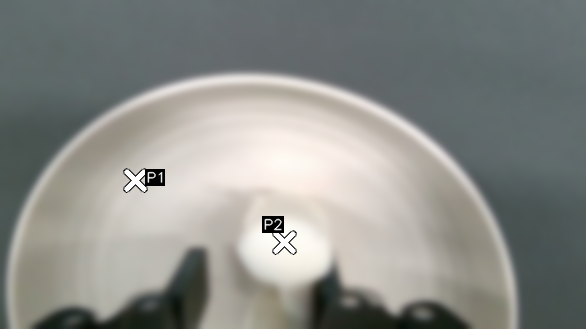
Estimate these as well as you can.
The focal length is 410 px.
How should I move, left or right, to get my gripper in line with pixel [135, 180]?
left

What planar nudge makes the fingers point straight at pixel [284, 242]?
right: 0.9 cm / up: 2.9 cm

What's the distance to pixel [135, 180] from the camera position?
approx. 16.5 cm

